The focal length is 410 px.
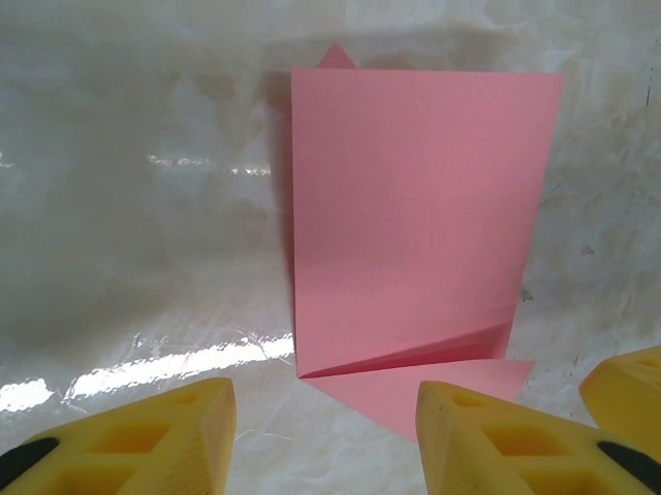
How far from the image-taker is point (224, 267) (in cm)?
12.0

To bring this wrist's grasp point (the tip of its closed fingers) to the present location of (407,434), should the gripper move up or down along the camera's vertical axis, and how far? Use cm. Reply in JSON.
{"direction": "down", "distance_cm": 4.6}

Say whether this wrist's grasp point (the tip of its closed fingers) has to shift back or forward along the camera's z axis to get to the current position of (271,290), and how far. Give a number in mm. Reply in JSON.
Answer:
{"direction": "forward", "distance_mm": 36}

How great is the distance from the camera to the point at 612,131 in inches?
8.13

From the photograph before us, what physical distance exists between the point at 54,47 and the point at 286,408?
0.124 m

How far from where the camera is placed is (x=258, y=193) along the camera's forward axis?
0.394ft

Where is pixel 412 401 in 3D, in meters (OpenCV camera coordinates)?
(0.036, 0.061, 0.164)

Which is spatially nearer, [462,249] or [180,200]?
[180,200]

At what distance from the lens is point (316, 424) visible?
152mm

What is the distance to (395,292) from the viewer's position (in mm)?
136

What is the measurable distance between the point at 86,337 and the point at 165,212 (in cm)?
3.9

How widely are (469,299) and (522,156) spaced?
53mm

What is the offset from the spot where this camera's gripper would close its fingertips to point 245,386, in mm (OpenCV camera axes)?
(-27, 10, 39)

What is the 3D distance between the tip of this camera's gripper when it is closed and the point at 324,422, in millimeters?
67

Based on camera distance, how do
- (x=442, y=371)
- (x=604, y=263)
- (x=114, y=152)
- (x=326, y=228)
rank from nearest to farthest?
(x=114, y=152) → (x=326, y=228) → (x=442, y=371) → (x=604, y=263)

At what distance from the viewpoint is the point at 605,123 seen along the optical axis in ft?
0.662

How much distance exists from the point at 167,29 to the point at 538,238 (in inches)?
7.02

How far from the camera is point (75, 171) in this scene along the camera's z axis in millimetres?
96

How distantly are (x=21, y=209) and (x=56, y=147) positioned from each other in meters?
0.016

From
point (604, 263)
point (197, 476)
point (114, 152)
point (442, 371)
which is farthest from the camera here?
point (604, 263)

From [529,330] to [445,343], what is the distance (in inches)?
3.20

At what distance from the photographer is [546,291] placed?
0.685ft

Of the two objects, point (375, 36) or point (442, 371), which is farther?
point (442, 371)

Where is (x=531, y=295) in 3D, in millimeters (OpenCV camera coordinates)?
(104, 22, 203)

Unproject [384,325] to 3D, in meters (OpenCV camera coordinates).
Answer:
(0.021, 0.026, 0.140)

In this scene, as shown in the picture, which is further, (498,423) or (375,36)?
(375,36)

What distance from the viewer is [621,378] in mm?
105
